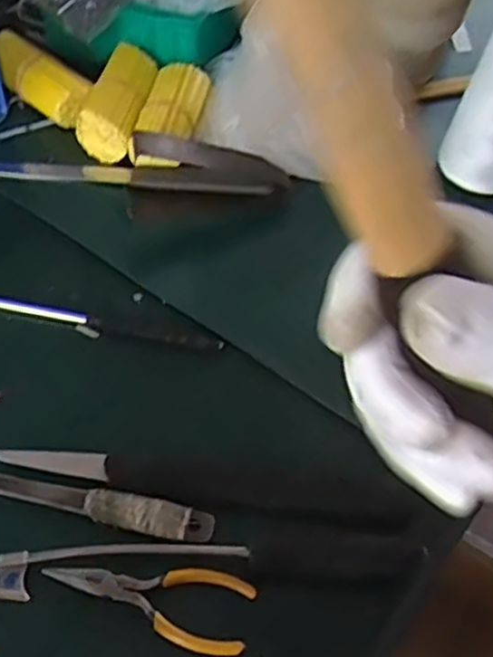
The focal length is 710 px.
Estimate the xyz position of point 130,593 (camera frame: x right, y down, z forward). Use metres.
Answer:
(-0.067, 0.153, 0.391)

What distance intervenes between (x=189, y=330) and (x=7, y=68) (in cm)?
34.9

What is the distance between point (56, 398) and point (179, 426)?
90 millimetres

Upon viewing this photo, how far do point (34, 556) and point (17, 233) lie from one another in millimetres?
280

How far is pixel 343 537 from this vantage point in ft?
1.380

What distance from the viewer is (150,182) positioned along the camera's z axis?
60.3 centimetres

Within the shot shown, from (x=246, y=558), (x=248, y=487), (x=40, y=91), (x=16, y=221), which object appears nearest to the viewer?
(x=246, y=558)

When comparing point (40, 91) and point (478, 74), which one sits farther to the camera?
point (40, 91)

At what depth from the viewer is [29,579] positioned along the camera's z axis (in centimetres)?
39.5

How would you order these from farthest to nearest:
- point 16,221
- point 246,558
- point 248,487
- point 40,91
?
point 40,91 → point 16,221 → point 248,487 → point 246,558

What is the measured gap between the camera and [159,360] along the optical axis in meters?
0.497

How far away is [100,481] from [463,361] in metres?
0.295

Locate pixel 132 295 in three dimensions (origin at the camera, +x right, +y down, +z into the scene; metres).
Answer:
(-0.087, -0.024, 0.540)

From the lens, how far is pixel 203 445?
452 mm

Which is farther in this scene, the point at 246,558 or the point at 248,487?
the point at 248,487

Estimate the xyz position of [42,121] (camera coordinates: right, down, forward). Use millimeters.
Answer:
(-187, -187, 662)

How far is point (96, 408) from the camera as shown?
0.467 metres

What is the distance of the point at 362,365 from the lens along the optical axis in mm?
215

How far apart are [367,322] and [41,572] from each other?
28.7 centimetres

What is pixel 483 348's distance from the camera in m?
0.192

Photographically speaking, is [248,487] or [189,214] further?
[189,214]

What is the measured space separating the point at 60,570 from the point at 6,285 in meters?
0.237

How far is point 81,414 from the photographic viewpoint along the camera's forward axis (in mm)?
463
